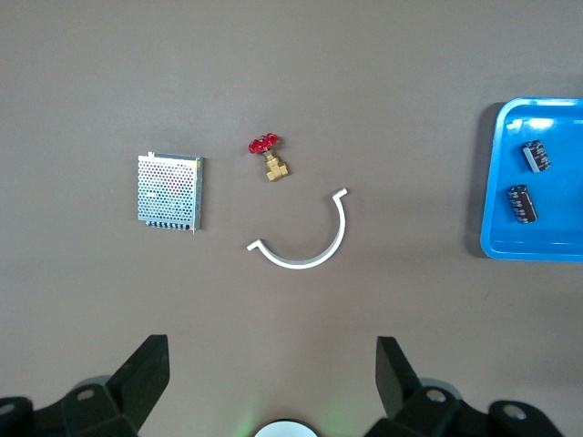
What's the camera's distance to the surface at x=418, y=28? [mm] 561 mm
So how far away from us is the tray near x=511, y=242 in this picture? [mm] 618 mm
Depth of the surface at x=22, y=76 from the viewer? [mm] 601 mm
